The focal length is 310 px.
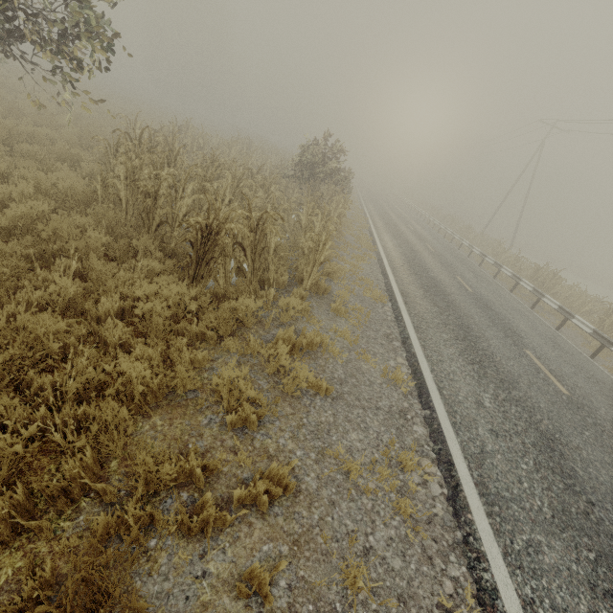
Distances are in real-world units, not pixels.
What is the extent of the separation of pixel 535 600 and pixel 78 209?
9.19 m

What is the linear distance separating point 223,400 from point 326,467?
4.58 ft

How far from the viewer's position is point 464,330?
811cm

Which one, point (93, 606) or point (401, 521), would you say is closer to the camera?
point (93, 606)

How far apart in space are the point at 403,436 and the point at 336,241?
30.7 feet

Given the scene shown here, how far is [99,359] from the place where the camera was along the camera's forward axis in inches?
150

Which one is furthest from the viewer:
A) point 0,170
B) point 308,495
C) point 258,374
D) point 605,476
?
point 0,170

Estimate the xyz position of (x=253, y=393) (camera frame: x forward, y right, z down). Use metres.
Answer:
(3.45, -0.60, 0.98)

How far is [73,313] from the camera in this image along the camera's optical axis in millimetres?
4227

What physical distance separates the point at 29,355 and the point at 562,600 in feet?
18.7

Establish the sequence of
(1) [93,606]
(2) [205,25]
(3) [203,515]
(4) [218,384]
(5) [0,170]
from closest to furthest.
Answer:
(1) [93,606], (3) [203,515], (4) [218,384], (5) [0,170], (2) [205,25]

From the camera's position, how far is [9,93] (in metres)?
14.4

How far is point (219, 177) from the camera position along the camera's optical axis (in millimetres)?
10734

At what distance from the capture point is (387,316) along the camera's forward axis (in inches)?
305

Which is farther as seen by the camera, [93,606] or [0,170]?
[0,170]

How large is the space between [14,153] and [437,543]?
11.8m

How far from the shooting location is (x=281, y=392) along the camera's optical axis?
423 cm

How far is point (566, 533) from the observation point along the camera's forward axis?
3574mm

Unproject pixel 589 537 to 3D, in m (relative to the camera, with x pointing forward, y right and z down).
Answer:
(3.63, 3.35, 2.74)

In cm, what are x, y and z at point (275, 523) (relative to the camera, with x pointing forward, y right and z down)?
(280, -28, 198)

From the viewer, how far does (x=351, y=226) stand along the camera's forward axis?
16094 mm

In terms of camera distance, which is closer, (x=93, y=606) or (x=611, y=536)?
(x=93, y=606)

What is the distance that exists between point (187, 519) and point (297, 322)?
3.90 m
